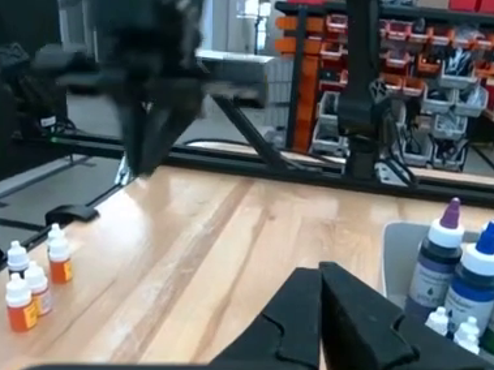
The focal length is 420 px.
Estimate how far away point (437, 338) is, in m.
0.067
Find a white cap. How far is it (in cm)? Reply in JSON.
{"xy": [18, 293], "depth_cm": 32.9}
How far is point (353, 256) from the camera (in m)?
0.503
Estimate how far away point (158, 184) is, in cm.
66.4
